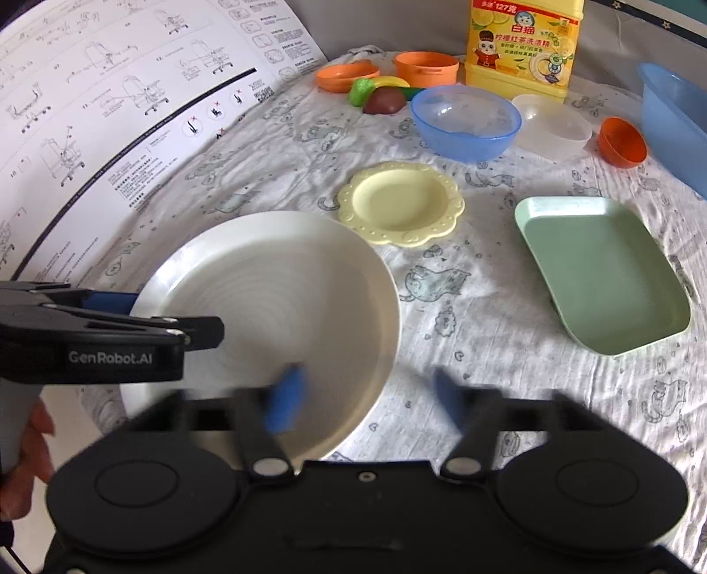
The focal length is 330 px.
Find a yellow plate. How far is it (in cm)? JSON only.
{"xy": [400, 203], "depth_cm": 25.3}
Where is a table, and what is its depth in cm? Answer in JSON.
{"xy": [488, 349], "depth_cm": 18.1}
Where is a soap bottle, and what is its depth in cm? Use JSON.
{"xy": [522, 44], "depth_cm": 28.9}
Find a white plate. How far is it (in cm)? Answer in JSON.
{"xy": [283, 300], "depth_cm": 20.5}
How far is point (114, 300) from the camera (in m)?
0.17
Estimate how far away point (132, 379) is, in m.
0.09
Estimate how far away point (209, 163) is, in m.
0.33
